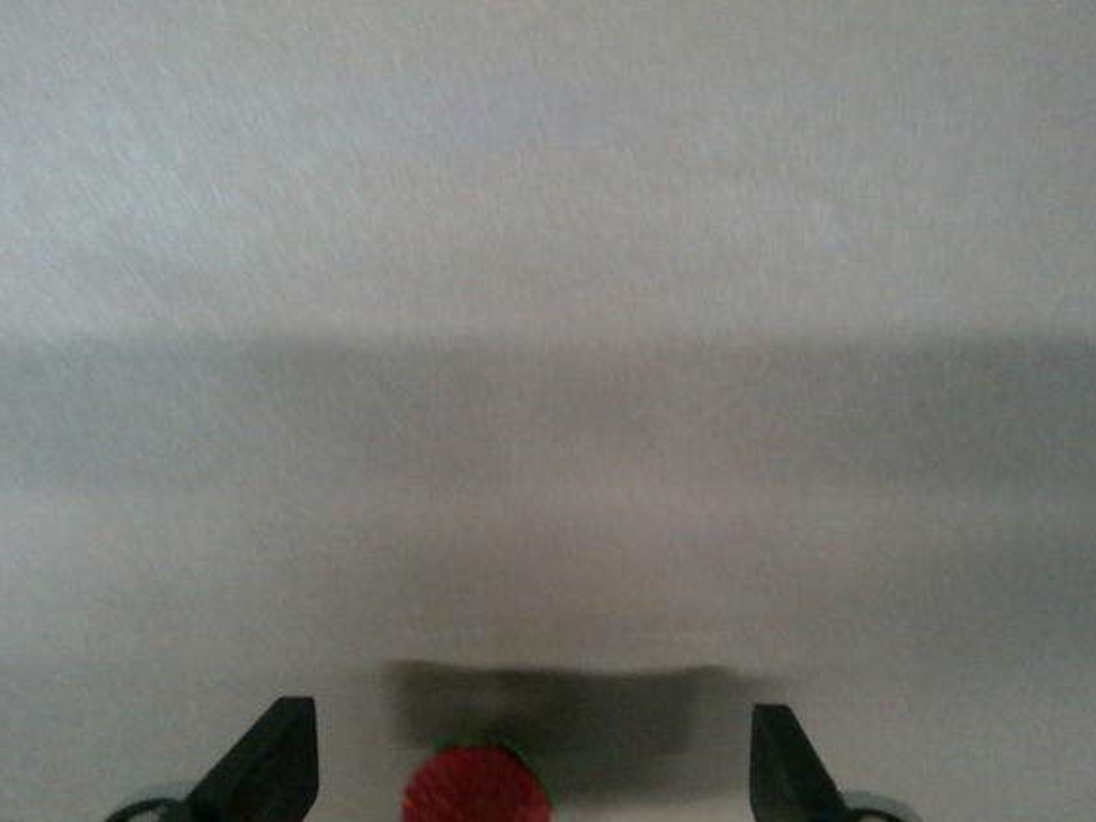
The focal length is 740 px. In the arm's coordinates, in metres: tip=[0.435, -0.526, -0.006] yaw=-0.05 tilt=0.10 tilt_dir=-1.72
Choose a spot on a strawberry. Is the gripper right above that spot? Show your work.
Strawberry: pixel (475, 805)
Spot straight below the gripper: (535, 740)
Error right in the image ≈ -0.012 m
Error up in the image ≈ -0.006 m
Image right, in the arm's axes = (cos(yaw), sin(yaw)) = (cos(-0.05), sin(-0.05)) = (0.999, -0.050)
Image up, in the arm's axes = (-sin(yaw), cos(yaw)) = (0.050, 0.999)
Move = error right · image right + error up · image up = -0.012 · (0.999, -0.050) + (-0.006) · (0.050, 0.999) = (-0.012, -0.005) m
Goal = tip + move = (0.435, -0.526) + (-0.012, -0.005) = (0.423, -0.531) m
Length of the move = √((-0.012)² + (-0.005)²) = 0.013 m
Lined up (within 0.02 m)? 0.013 < 0.02, so yes
